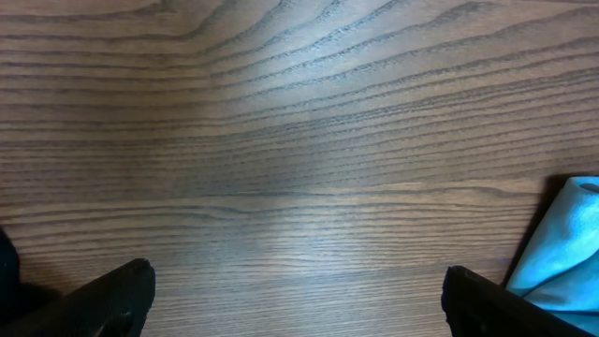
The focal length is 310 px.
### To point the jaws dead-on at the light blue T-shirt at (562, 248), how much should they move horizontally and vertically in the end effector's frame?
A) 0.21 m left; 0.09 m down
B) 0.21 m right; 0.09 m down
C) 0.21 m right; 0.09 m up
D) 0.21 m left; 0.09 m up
B

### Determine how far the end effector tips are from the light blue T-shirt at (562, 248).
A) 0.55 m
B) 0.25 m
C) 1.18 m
B

